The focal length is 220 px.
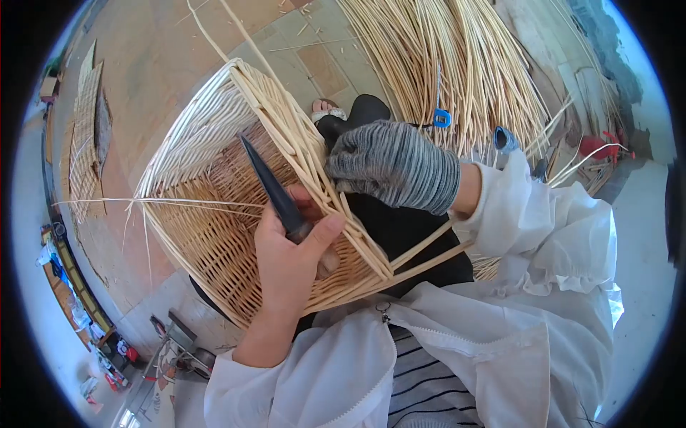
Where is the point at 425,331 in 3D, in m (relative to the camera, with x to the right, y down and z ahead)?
(0.079, 0.123, 0.190)

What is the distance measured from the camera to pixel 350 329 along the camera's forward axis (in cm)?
25.6

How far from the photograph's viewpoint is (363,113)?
391 millimetres

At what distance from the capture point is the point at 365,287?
0.231m

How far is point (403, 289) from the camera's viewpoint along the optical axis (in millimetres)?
294

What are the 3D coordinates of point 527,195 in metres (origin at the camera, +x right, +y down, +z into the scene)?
(0.163, -0.015, 0.150)

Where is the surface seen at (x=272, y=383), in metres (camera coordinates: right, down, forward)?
(-0.088, 0.198, 0.184)

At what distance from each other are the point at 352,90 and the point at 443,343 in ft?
2.279

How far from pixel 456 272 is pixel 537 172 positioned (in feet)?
1.711

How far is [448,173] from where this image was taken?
6.44 inches

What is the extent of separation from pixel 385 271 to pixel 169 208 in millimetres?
331

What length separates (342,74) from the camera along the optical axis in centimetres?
61.1

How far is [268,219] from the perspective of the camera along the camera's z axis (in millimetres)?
189

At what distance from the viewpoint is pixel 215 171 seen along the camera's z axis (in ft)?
1.207

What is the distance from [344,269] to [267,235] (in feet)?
0.437

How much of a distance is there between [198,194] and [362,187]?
1.049 feet

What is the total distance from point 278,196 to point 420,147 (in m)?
0.132

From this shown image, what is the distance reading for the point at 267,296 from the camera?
0.181 metres
